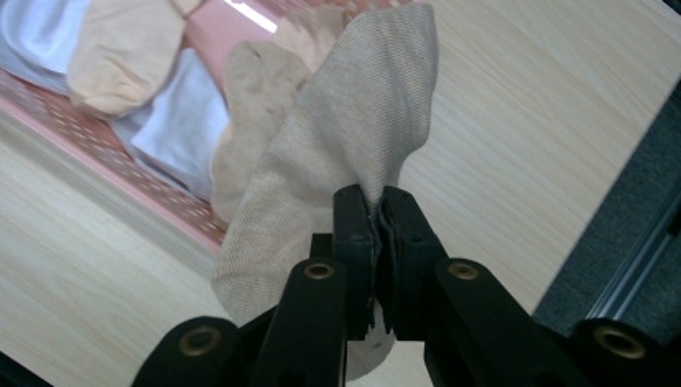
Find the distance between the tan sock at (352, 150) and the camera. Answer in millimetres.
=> 104 millimetres
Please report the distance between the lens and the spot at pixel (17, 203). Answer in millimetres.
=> 275 millimetres
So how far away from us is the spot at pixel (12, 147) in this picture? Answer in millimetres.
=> 276 millimetres
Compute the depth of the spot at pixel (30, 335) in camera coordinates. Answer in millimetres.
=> 272 millimetres
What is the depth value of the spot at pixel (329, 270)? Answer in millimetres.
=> 74 millimetres
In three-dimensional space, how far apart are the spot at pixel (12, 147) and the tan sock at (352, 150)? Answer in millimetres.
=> 313 millimetres
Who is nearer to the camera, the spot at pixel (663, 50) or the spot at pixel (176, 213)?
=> The spot at pixel (176, 213)
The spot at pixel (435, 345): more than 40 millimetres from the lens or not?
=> Yes
